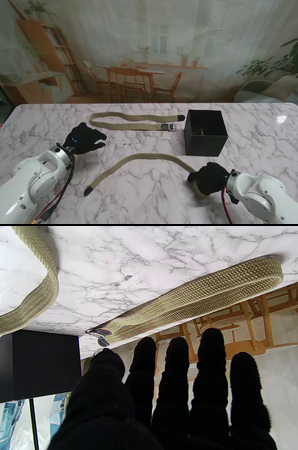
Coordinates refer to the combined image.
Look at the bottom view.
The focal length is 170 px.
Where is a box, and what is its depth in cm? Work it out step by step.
Pixel: (36, 363)
Edge pixels: (31, 330), (36, 397)
Span in pixels = √((36 − 31)² + (397 − 330)²) = 67 px
Real span ≈ 14.4 cm
Distance = focal length × real span ÷ span in pixels = 170 × 14.4 ÷ 67 = 36.5 cm
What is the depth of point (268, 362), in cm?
53.8
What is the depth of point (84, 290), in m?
0.260
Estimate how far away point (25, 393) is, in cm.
34.0
